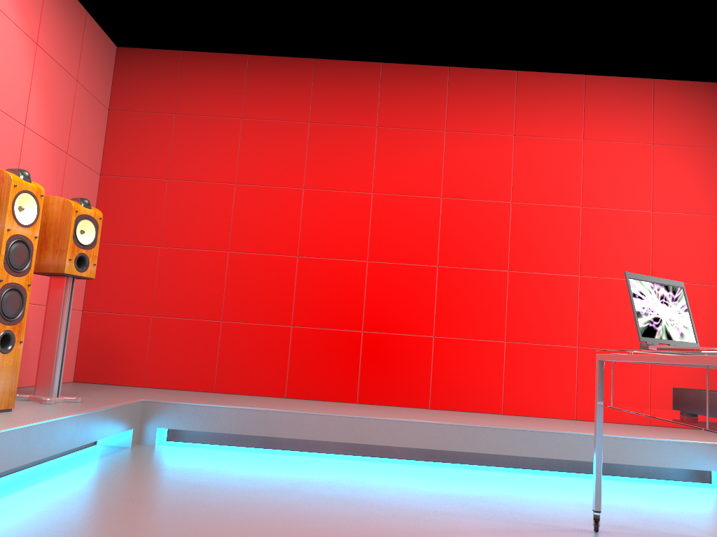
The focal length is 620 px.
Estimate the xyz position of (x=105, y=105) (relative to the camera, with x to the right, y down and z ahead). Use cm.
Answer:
(-186, -120, 455)

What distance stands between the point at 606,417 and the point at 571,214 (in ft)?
4.69

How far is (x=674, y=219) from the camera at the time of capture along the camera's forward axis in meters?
4.42

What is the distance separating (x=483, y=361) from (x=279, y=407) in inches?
58.7

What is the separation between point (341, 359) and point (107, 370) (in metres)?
1.65

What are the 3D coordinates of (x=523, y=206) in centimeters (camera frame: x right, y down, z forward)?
(118, -44, 445)

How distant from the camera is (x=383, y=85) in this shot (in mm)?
4594

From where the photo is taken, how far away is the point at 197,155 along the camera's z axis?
455 cm

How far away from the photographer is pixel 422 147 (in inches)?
178

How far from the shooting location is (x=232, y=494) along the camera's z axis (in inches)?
99.6

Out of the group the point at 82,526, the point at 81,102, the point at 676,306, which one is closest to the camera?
the point at 82,526

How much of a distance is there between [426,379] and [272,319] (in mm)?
1153

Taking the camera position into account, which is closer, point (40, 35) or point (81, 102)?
point (40, 35)

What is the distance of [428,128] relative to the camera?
179 inches

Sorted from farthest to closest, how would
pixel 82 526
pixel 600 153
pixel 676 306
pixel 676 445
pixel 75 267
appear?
pixel 600 153, pixel 676 445, pixel 75 267, pixel 676 306, pixel 82 526

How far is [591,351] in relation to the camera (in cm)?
431

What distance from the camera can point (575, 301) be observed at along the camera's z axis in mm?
4356

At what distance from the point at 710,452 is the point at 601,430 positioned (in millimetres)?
1480

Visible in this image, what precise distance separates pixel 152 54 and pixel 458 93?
2.30 metres

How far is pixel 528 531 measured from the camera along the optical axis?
230cm

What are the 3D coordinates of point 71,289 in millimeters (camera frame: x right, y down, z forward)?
(-1482, 110, 3210)

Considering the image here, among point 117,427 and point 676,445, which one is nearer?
point 117,427

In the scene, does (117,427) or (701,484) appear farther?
(701,484)
